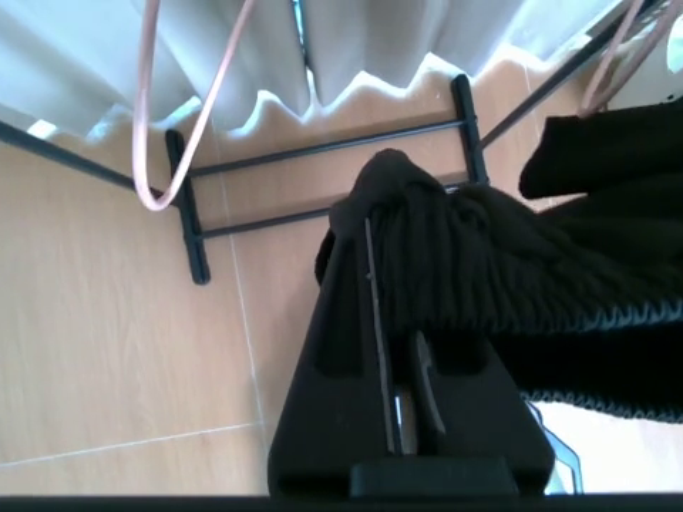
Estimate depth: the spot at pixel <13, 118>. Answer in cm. The depth is 110.1 centimeters.
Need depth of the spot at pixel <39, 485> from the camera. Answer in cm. 117.5 centimeters or so.
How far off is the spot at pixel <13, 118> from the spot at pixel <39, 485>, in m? roughly 0.909 meters
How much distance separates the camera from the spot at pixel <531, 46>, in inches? Close to 45.4 inches.
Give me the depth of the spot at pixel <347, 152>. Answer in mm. It's 1224 millimeters away.
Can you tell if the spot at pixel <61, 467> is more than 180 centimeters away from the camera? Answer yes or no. No.
